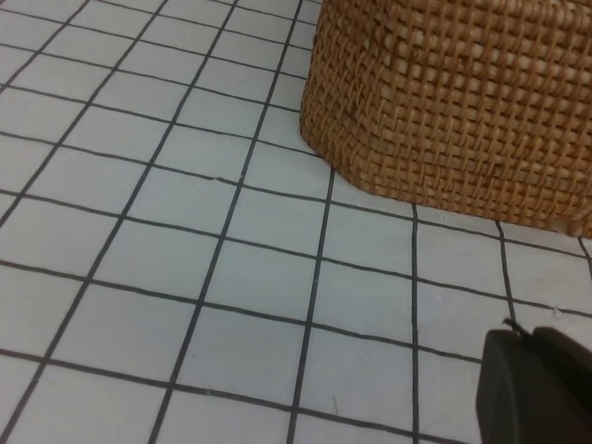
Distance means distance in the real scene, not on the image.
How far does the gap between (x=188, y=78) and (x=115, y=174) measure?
9.5 centimetres

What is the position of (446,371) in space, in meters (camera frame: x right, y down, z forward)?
(0.063, 0.062, 0.231)

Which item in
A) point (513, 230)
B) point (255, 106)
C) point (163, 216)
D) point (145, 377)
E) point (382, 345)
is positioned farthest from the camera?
point (255, 106)

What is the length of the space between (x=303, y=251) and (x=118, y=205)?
0.090 metres

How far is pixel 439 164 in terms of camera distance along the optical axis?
11.00 inches

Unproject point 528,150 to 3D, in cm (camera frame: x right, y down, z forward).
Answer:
(11.2, -3.5, 26.7)

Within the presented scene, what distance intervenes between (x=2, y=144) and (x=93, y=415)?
0.155 meters

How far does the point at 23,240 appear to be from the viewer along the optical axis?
0.800ft

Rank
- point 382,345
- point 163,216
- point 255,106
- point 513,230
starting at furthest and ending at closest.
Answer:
1. point 255,106
2. point 513,230
3. point 163,216
4. point 382,345

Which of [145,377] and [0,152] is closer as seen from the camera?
[145,377]

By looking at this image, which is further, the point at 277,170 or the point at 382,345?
the point at 277,170

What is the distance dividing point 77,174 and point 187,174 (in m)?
0.052

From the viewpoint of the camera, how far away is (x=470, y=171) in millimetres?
280

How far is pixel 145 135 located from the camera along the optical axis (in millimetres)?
303

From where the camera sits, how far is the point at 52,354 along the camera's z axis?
21.0 cm

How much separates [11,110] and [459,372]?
25.9cm

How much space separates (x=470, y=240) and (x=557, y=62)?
0.094 metres

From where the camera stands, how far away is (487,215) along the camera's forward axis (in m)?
0.297

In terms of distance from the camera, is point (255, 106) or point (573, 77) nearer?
point (573, 77)

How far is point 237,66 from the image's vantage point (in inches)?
14.29

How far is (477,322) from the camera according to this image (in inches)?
9.87

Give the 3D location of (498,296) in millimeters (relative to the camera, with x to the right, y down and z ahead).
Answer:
(97, 36, 264)

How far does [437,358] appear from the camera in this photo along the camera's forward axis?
9.23 inches
